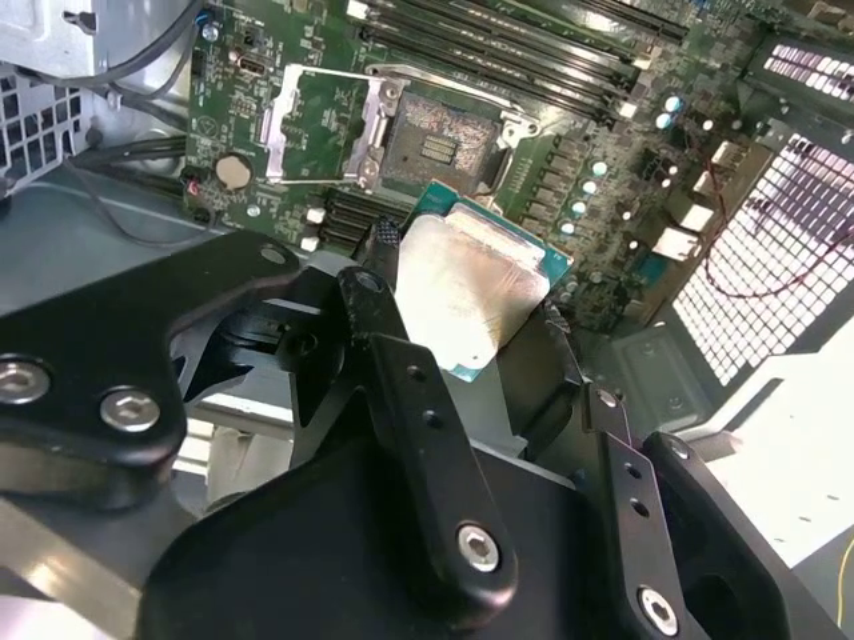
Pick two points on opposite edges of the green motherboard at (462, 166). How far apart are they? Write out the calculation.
True size: about 30.3 cm
Endpoints: (188, 166), (701, 166)
Size in the image = 701 - 188 = 513 px
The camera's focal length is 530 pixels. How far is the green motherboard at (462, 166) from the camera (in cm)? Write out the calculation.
Distance = focal length * true size / size in the image = 530 * 30.3 / 513 = 31.3 cm
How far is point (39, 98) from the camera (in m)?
0.268
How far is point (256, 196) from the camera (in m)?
0.330
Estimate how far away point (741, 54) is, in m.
0.276
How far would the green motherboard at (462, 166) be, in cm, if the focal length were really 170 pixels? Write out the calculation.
Distance = focal length * true size / size in the image = 170 * 30.3 / 513 = 10.0 cm
